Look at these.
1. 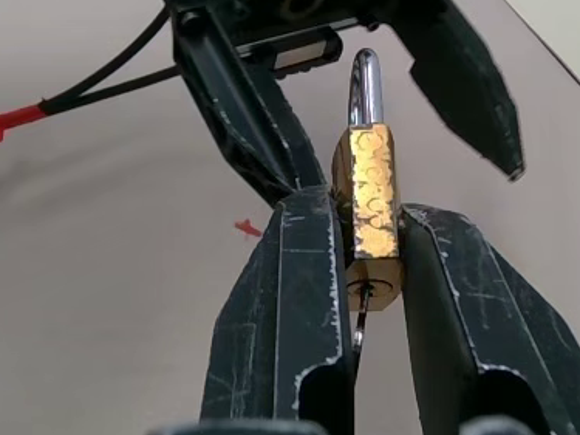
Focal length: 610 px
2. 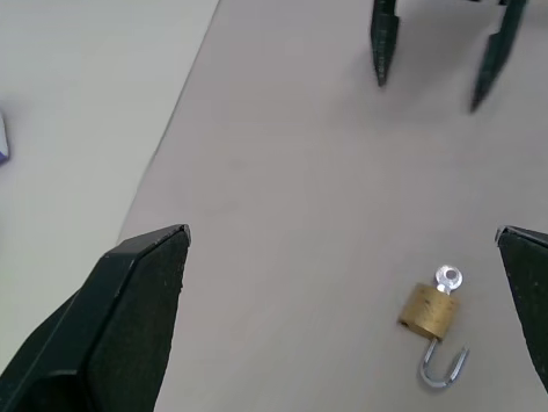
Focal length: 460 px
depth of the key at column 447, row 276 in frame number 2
230 mm

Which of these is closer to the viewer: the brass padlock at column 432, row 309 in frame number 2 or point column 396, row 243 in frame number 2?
the brass padlock at column 432, row 309 in frame number 2

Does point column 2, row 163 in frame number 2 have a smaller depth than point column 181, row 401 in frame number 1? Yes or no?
no

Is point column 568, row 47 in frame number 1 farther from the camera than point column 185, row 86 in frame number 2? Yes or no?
no

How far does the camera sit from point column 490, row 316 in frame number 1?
67 mm

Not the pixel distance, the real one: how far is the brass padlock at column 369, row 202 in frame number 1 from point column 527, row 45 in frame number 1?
316 mm

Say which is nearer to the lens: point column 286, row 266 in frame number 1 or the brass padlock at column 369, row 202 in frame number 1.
point column 286, row 266 in frame number 1

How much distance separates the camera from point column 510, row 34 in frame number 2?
259 mm

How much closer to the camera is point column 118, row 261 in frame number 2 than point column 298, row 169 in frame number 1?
73 mm

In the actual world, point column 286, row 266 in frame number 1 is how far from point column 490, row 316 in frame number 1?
24 mm

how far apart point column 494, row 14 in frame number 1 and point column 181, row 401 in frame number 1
302 mm

